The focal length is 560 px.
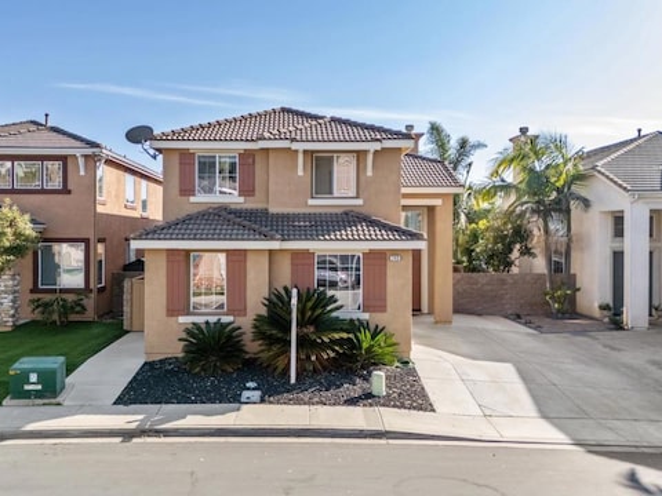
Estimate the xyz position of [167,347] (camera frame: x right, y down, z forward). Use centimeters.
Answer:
(-419, 256, 1403)

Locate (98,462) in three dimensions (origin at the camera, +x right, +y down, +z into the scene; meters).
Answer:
(-3.59, 3.32, 8.38)

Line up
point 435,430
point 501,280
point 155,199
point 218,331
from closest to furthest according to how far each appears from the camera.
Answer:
1. point 435,430
2. point 218,331
3. point 501,280
4. point 155,199

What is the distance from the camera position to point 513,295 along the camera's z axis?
23158mm

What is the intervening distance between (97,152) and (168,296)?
780cm

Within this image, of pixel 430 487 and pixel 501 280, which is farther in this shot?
pixel 501 280

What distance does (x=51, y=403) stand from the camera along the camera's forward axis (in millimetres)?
10927

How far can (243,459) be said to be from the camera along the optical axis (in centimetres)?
868

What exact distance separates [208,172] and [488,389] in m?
9.64

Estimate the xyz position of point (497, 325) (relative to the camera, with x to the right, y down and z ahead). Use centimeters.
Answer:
(592, 279, 2055)

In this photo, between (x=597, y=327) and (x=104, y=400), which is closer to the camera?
(x=104, y=400)

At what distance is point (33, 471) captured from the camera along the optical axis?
7926mm

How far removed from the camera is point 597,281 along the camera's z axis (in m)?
22.0

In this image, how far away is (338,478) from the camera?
8.06 meters

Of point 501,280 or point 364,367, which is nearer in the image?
point 364,367

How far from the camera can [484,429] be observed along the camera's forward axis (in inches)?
415

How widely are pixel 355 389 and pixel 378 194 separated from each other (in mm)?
6300

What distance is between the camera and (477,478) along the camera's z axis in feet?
27.2

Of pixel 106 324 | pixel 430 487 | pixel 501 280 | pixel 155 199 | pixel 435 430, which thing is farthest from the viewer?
pixel 155 199

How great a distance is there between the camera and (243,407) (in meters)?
11.1

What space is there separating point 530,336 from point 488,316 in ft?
12.9

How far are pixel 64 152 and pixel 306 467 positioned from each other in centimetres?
1516

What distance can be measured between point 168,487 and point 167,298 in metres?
7.05
